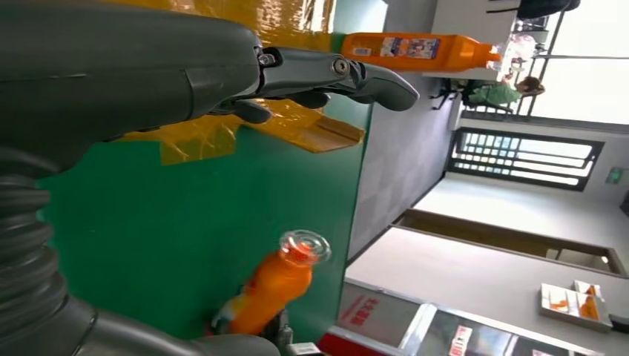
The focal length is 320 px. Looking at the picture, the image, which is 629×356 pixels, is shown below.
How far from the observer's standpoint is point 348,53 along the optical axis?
65.3 cm

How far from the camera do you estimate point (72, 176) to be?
28.9cm

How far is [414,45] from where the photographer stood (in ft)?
2.167
